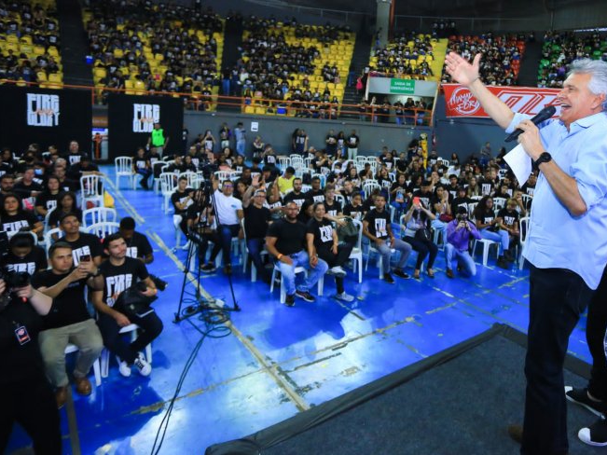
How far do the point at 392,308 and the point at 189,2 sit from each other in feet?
72.5

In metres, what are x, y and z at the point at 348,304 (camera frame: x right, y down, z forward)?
(0.58, 1.00, 5.58)

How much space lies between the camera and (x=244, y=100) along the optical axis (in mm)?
17383

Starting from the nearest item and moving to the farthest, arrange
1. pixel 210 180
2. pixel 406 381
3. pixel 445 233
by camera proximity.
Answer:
pixel 406 381, pixel 210 180, pixel 445 233

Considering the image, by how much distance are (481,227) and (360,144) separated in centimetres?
1160

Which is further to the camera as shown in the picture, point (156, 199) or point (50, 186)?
point (156, 199)

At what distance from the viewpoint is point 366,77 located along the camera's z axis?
20.9m

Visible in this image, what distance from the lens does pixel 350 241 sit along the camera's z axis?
6299 mm

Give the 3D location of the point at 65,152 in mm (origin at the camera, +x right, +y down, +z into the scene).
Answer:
(-6948, -2195, 12526)

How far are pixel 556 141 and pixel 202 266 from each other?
210 inches

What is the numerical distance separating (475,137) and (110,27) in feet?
53.6

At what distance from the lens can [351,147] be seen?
57.1ft

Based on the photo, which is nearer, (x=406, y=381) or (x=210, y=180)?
(x=406, y=381)

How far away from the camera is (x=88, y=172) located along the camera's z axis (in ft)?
28.0

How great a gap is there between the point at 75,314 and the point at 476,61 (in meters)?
3.42

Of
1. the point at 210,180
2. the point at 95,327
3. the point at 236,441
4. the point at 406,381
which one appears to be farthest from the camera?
the point at 210,180

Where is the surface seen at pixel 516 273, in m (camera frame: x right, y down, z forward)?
(3.56, 0.77, 7.20)

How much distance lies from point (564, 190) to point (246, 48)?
21.8 meters

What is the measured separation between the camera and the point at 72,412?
3.29 metres

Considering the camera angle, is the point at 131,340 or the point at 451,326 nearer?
the point at 131,340

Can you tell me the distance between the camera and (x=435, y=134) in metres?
19.3

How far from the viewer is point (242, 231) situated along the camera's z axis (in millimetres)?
6376

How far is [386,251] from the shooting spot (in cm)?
646
